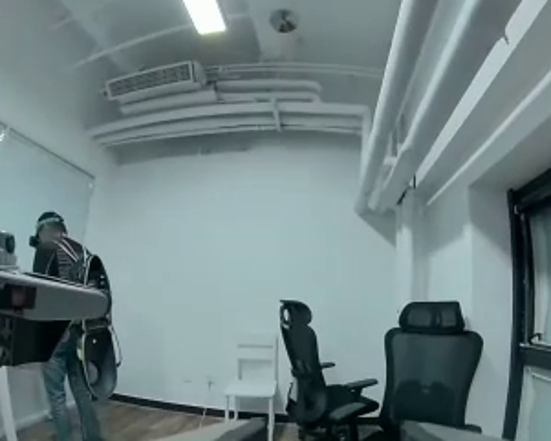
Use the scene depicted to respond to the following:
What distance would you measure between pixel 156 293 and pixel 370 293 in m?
2.076

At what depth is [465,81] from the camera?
0.885m

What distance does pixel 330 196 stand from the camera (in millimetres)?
2631

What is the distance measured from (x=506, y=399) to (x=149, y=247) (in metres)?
3.207

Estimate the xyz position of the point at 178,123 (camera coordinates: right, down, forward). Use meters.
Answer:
(-0.942, -0.946, 2.712)

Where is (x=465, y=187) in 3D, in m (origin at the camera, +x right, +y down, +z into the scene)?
(1.055, -0.233, 1.349)

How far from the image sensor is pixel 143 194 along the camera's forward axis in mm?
3012

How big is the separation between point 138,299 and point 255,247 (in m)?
1.323

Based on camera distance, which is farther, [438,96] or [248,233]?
[248,233]

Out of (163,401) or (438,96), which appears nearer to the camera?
(438,96)

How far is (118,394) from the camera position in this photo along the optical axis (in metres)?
2.440

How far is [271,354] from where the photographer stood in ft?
7.447

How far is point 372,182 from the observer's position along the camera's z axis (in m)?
1.908

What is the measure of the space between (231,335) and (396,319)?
4.992 ft

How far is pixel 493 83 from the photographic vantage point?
89.4cm

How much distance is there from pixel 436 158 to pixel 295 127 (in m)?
1.396

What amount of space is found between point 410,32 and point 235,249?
220.7 centimetres

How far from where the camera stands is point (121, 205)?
3029mm

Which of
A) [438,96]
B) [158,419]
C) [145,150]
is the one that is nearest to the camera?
[438,96]

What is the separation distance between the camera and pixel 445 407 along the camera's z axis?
93.0 cm

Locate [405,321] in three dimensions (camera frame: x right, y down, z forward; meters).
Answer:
(0.687, 0.525, 1.286)

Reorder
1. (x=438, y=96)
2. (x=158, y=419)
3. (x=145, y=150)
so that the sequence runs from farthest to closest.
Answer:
(x=145, y=150) → (x=158, y=419) → (x=438, y=96)
